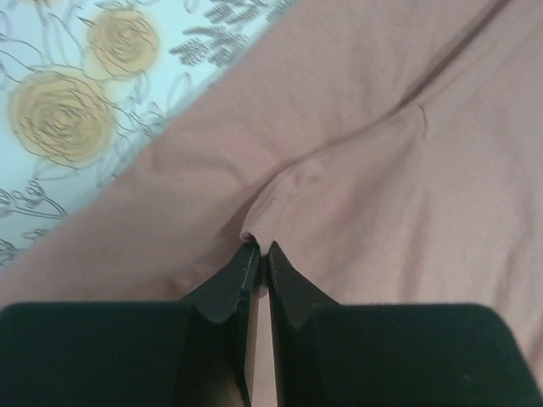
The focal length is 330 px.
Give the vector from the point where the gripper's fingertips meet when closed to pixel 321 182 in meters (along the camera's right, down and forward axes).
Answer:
(0.030, -0.030, 0.021)

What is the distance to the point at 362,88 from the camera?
171 millimetres

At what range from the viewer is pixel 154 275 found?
0.495 ft

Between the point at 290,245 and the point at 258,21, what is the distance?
0.108 metres

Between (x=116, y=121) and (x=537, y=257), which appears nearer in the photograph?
(x=116, y=121)

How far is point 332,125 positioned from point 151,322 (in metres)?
0.154

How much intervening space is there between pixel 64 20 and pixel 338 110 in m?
0.127

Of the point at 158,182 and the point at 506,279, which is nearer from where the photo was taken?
the point at 158,182

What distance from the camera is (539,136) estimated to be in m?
0.212

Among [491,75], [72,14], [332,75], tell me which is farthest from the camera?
[491,75]

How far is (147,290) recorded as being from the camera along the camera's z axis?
0.152m

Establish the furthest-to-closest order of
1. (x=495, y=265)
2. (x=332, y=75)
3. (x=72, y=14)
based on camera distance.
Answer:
(x=495, y=265), (x=332, y=75), (x=72, y=14)

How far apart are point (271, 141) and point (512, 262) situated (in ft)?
0.620

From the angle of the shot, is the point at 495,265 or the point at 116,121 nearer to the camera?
the point at 116,121

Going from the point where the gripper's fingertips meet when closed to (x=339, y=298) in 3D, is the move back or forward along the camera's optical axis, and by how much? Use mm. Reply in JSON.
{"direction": "forward", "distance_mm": 37}

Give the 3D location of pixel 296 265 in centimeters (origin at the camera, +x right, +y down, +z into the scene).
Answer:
(1.6, 3.1, 17.2)

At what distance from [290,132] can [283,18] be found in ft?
0.174

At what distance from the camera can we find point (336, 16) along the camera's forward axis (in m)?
0.161

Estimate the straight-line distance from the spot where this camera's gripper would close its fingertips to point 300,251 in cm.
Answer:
3.1

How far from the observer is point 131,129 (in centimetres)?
14.6

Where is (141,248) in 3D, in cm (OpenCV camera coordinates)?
(-5.5, 1.8, 14.7)

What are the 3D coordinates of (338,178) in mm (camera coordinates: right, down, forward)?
(39, -15, 174)

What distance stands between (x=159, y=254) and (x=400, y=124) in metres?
0.141

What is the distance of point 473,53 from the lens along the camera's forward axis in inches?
7.34

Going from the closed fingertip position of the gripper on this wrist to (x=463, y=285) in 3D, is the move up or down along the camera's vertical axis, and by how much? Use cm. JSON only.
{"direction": "down", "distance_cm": 3.3}

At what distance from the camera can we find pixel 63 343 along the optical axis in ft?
0.103

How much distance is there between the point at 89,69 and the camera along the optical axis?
0.452 feet
